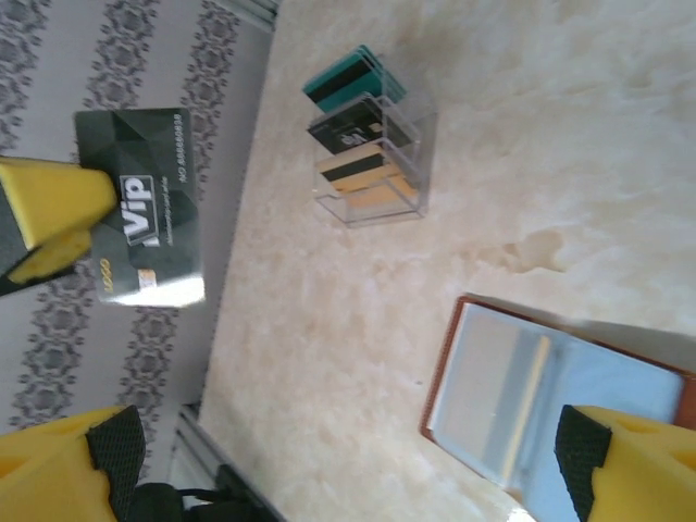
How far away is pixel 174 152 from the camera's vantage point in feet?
0.588

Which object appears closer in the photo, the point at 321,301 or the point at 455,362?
the point at 455,362

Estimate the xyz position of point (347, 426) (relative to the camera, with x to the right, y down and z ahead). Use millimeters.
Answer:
(-1, 143, 379)

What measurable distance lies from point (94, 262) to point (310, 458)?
0.993 feet

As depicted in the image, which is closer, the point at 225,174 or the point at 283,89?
the point at 283,89

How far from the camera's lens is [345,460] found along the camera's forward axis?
1.225 ft

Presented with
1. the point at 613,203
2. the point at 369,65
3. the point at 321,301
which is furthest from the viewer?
the point at 321,301

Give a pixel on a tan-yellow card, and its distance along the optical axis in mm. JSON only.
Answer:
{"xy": [364, 174], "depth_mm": 366}

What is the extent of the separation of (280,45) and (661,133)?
0.607 meters

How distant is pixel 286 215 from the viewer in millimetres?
549

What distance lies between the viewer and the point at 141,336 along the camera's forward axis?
693 millimetres

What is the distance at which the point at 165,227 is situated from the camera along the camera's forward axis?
0.185m

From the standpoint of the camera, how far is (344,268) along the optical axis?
0.429 meters

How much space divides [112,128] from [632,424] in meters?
0.203

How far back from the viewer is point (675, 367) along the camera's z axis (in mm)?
200

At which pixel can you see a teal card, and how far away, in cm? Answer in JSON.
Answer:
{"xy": [348, 79], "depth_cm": 36.1}

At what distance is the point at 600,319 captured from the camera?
0.754 ft

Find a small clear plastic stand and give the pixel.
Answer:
(423,152)

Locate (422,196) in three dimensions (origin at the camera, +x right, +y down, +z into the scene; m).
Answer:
(0.062, -0.058, 0.356)

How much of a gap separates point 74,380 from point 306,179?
0.469 metres
